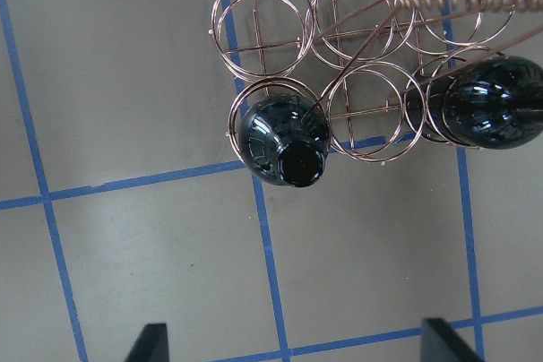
Measured at the fingertips, my distance to the bottle near column 283, row 140 is 11.4 centimetres.
